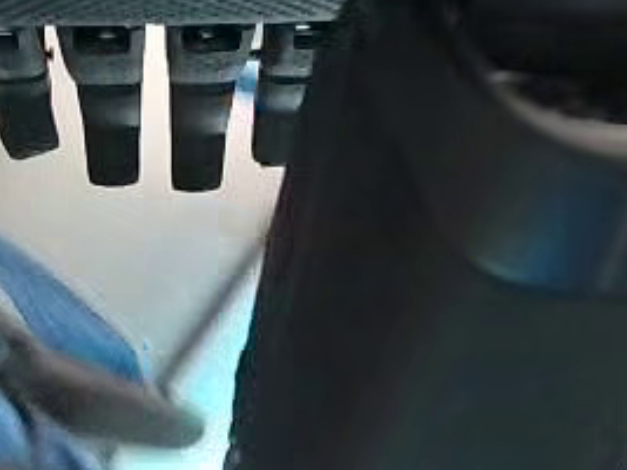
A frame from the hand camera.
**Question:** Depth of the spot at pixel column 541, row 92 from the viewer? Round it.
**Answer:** 0.05 m

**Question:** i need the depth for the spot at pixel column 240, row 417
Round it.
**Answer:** 0.08 m

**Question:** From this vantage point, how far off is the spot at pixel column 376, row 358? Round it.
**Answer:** 0.05 m

